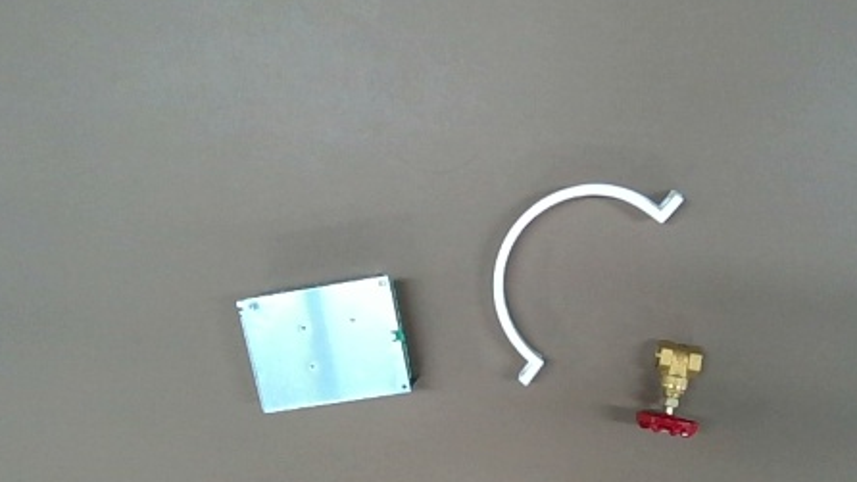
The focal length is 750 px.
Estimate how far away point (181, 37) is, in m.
0.611
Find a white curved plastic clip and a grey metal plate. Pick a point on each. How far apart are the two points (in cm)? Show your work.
White curved plastic clip: pixel (596, 191), depth: about 59.5 cm
Grey metal plate: pixel (327, 344), depth: about 61.2 cm
Offset in the image plane: about 25.1 cm
Depth offset = 61.2 - 59.5 = 1.7 cm
Straight-line distance = sqrt(offset in the image plane^2 + depth offset^2) = sqrt(25.1^2 + 1.7^2) = 25.2 cm
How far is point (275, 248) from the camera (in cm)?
63.9
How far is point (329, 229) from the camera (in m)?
0.632
